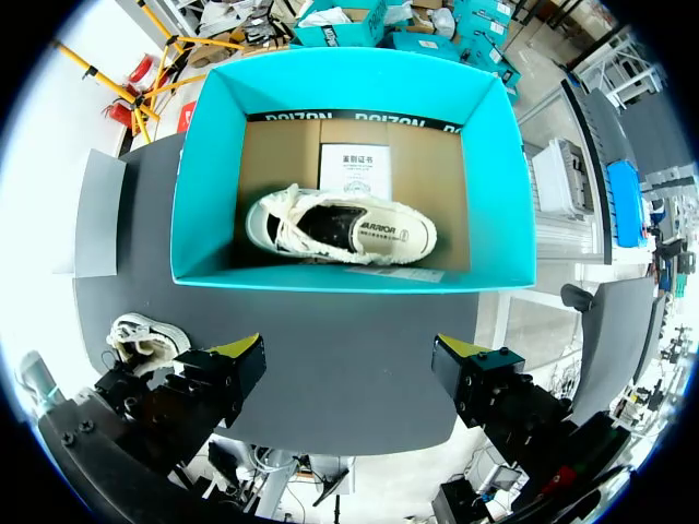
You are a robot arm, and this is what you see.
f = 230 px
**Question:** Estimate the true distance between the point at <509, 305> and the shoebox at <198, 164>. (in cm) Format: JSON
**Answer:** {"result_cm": 138.0}

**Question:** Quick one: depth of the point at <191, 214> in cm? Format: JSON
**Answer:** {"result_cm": 22.2}

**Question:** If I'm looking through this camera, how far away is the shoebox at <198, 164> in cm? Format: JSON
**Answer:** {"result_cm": 22.1}

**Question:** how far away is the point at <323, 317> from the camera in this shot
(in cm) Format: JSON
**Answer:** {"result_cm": 34.9}

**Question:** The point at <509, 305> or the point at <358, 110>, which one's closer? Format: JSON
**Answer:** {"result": "point at <358, 110>"}

